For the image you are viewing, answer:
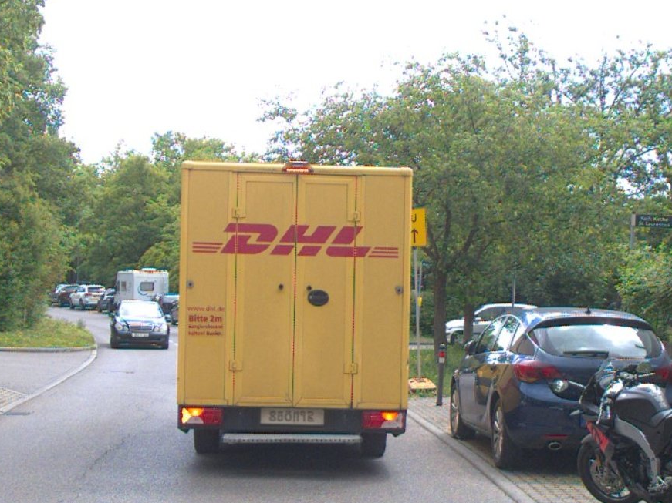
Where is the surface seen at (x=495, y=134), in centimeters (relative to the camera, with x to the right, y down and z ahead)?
(294, -206, 2311)

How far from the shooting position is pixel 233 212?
430 inches

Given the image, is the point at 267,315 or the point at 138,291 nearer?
the point at 267,315

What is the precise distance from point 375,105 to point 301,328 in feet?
42.8

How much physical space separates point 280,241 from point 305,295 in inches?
19.6

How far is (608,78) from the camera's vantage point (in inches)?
1958

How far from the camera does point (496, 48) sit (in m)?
52.6

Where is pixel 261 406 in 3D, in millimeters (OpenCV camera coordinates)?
(-650, 1297, 10880)

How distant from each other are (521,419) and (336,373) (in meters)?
1.72

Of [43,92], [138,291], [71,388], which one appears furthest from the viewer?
[138,291]

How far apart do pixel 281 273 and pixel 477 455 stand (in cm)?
307

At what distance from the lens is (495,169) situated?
79.7ft

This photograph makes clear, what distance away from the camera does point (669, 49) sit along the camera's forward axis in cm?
4855

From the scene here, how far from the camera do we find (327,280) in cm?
1098

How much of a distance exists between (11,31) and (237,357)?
446cm

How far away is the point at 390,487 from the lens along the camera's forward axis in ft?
34.7

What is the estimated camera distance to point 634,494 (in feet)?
30.9

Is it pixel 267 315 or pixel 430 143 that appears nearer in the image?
pixel 267 315

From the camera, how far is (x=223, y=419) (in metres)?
10.9

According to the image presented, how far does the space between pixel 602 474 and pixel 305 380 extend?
9.03 feet

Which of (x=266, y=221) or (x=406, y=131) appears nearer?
(x=266, y=221)

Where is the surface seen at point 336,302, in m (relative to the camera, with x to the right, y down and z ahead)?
(0.00, 0.43, 10.92)

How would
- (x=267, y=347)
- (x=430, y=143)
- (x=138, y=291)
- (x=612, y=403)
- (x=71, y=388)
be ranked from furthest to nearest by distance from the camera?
(x=138, y=291), (x=430, y=143), (x=71, y=388), (x=267, y=347), (x=612, y=403)
